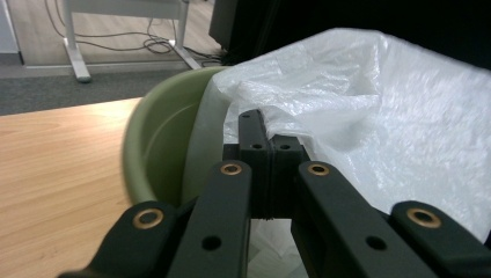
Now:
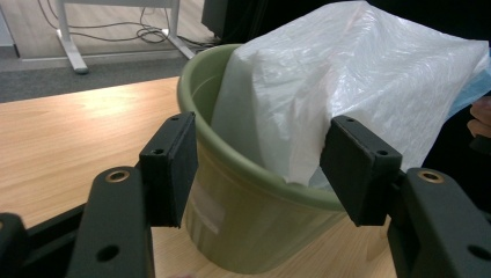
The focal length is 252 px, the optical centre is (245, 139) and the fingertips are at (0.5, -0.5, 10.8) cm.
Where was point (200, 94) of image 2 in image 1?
[177, 124]
